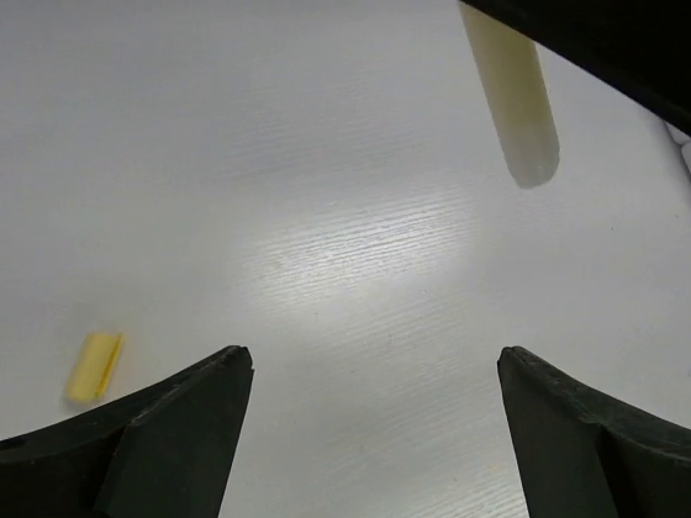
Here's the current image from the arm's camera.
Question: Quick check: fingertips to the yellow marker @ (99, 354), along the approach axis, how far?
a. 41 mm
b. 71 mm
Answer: b

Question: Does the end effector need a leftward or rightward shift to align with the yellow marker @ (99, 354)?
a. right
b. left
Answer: b

